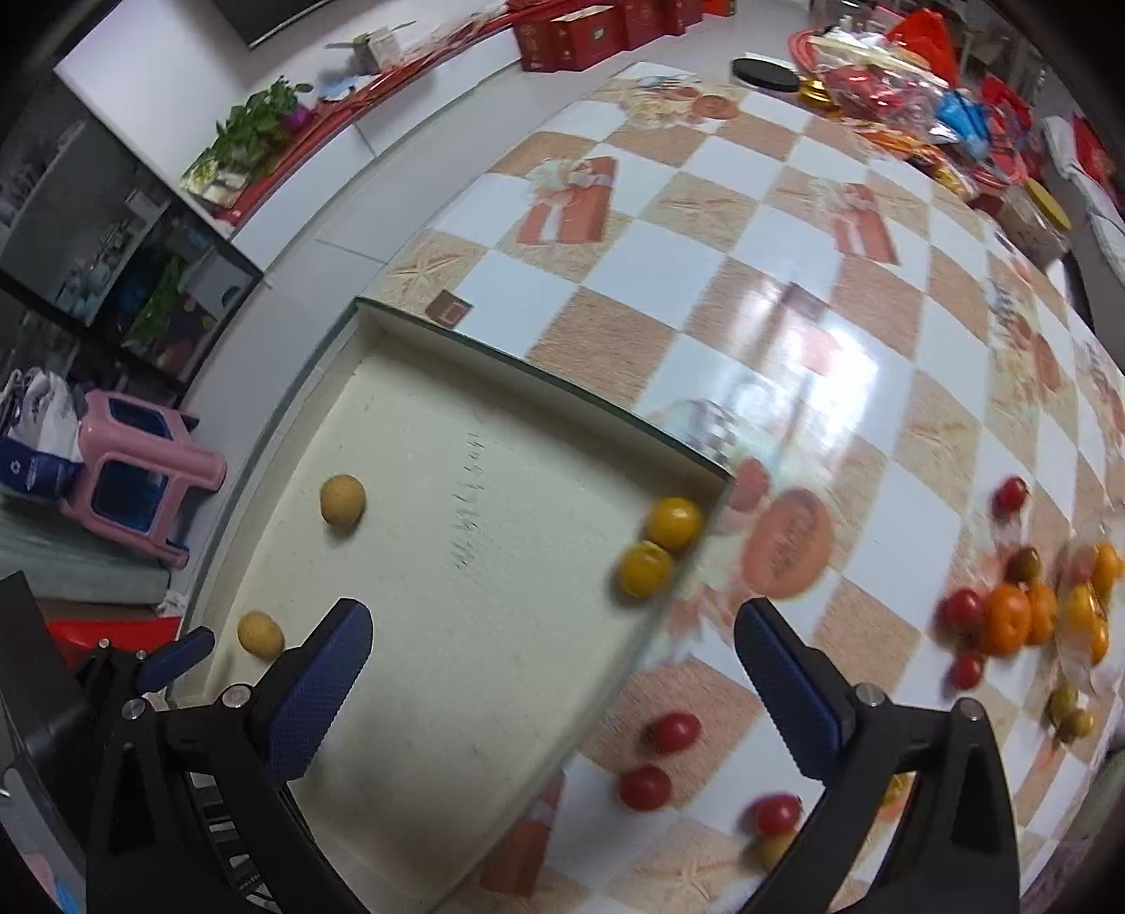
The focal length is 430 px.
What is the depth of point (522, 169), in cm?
25.0
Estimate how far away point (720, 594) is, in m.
0.17
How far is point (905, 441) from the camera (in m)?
0.17
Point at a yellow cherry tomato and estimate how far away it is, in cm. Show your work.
Position in the image: (646, 566)
Opposite edges: (628, 593), (659, 546)
Size in the image = √((659 - 628)² + (593 - 546)²) = 56 px
True size ≈ 2.2 cm
Distance from the camera = focal length · true size / size in the image = 430 · 2.2 / 56 = 16.9 cm
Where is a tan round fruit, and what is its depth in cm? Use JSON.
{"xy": [342, 496], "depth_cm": 18.5}
